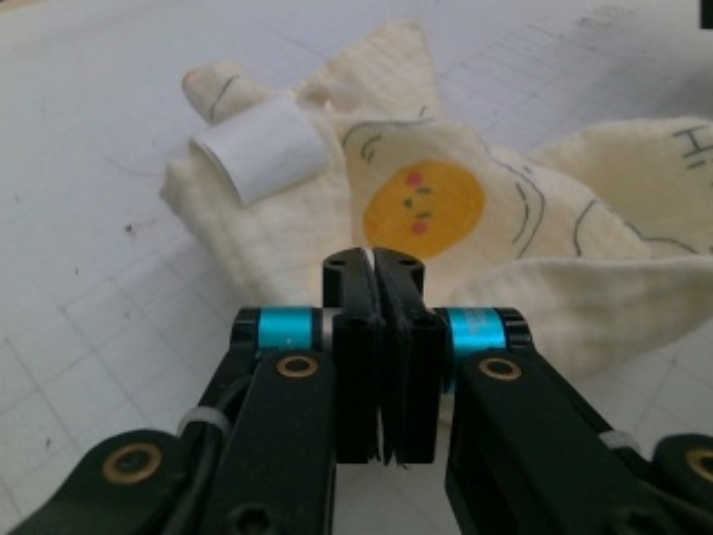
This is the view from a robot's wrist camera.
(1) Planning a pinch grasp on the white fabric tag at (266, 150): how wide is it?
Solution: About 0.036 m.
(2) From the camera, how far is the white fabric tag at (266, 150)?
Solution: About 0.165 m.
